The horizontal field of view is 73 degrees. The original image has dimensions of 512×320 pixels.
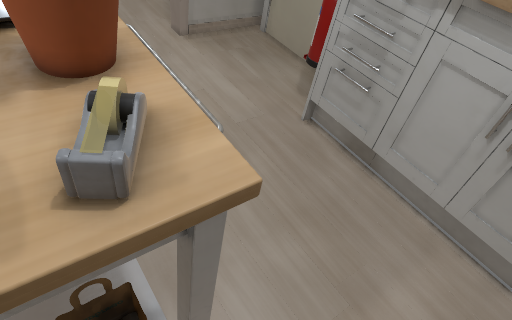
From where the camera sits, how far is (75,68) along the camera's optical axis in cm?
46.6

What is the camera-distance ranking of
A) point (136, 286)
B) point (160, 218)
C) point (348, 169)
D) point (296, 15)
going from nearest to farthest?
point (160, 218) → point (136, 286) → point (348, 169) → point (296, 15)

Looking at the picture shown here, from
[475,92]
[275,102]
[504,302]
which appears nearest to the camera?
[475,92]

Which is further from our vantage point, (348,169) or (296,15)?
(296,15)

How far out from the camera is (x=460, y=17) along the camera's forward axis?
113.9cm

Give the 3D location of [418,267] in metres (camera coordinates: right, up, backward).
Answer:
(0.642, -0.425, -1.360)

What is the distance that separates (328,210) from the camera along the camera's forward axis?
4.913 feet

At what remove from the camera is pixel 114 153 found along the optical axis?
0.314 meters

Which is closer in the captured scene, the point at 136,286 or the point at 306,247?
the point at 136,286

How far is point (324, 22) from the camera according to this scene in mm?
1670

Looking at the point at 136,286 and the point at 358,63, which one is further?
the point at 358,63

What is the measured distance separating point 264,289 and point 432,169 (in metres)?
0.825

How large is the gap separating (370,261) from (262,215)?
459 millimetres

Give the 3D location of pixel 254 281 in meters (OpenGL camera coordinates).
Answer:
(-0.005, -0.428, -1.211)

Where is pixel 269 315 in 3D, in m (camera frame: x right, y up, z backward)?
(0.045, -0.513, -1.134)

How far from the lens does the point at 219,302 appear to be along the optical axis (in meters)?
1.139

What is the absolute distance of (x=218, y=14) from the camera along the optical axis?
2.522 metres

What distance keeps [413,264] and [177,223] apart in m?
1.286

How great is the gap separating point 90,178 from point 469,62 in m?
1.252

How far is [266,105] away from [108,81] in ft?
5.444

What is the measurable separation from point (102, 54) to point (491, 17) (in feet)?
3.761

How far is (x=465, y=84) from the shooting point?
1.192 metres

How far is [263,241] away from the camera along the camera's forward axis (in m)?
1.334
